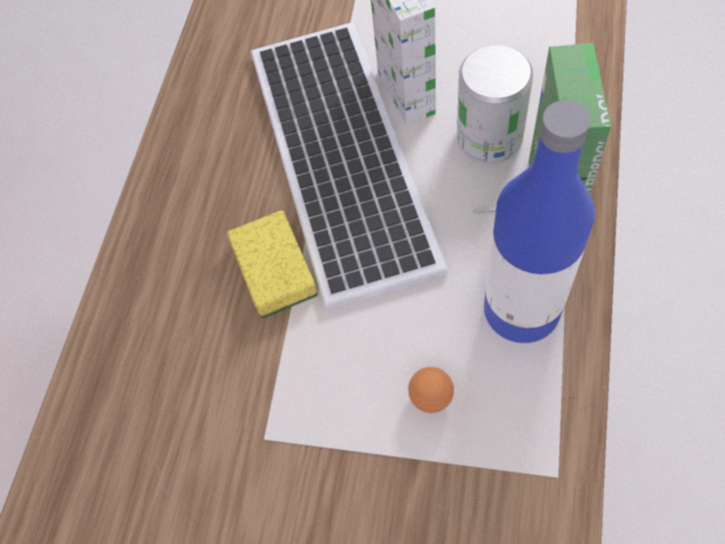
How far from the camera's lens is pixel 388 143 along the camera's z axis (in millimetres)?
854

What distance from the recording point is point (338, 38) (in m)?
0.930

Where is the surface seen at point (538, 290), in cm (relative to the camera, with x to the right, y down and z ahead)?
(14.7, 1.6, 64.7)

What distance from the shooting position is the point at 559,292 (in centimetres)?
66.1

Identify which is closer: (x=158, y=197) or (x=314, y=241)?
(x=314, y=241)

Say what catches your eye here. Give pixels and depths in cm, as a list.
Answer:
- sponge (272, 264): 78.4 cm
- keyboard (345, 168): 84.8 cm
- ball (430, 390): 69.7 cm
- box (407, 54): 78.4 cm

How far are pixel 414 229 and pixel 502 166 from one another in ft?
0.430

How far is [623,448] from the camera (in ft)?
4.297

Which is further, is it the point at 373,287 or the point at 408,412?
the point at 373,287

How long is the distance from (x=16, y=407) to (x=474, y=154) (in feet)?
3.424

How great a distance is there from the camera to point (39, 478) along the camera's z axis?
0.737 meters

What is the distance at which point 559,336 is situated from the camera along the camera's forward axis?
2.472ft

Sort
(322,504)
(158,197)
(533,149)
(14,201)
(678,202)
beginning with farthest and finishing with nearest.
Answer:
(14,201)
(678,202)
(158,197)
(533,149)
(322,504)

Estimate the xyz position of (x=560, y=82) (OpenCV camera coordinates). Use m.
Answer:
(0.171, -0.163, 0.667)

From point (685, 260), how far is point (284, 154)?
0.920m

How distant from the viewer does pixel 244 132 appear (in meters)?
0.901

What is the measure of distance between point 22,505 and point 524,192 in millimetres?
542

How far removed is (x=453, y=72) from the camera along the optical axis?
2.996 feet
